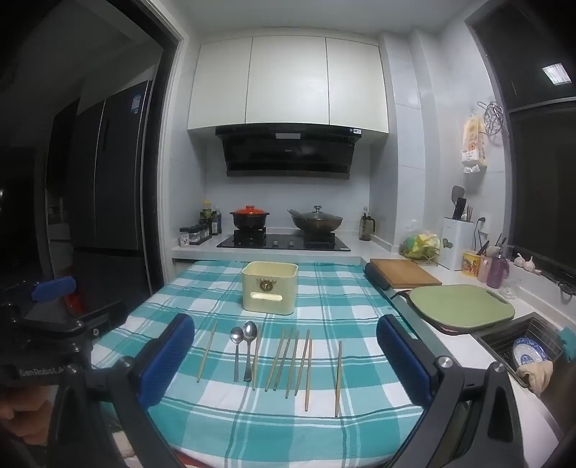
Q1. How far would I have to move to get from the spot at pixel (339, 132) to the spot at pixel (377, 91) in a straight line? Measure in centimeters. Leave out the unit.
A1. 41.3

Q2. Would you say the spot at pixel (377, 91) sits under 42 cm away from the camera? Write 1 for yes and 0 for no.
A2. 0

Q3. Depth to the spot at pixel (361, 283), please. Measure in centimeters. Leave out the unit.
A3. 88.6

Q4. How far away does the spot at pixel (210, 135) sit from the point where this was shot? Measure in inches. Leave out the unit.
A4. 52.1

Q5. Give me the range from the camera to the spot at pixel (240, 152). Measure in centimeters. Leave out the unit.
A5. 135.6

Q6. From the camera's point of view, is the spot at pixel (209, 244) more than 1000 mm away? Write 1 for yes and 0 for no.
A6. 1

